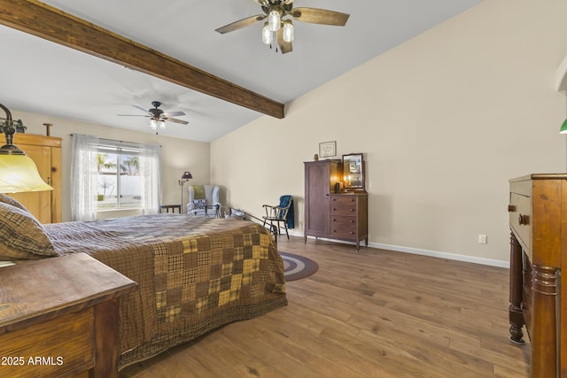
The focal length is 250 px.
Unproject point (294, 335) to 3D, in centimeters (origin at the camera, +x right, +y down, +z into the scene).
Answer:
(8, 105, 180)

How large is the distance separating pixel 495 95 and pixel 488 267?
88.6 inches

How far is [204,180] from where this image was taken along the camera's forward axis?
7156 mm

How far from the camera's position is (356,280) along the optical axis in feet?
9.34

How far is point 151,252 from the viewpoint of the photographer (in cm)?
156

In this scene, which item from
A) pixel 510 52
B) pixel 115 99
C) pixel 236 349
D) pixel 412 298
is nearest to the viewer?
pixel 236 349

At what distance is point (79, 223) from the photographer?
233cm

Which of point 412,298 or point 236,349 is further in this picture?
point 412,298

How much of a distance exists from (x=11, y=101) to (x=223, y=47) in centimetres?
363

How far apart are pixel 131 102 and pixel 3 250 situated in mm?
4159

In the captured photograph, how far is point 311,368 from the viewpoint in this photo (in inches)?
58.2

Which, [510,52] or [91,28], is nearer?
[91,28]

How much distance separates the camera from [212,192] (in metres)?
6.78

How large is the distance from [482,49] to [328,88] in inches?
90.5

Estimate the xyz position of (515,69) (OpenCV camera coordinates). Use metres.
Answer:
(2.93, -1.51, 3.18)

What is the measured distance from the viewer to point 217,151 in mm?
7074

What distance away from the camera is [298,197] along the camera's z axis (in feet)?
17.5

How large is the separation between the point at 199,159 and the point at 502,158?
641cm

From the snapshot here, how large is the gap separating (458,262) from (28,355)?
166 inches

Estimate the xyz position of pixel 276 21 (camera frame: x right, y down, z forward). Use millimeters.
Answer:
(-57, -1448, 2180)

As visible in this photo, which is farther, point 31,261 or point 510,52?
point 510,52

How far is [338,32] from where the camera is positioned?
3.38 m

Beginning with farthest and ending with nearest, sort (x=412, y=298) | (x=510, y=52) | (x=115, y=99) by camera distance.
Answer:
(x=115, y=99) > (x=510, y=52) > (x=412, y=298)
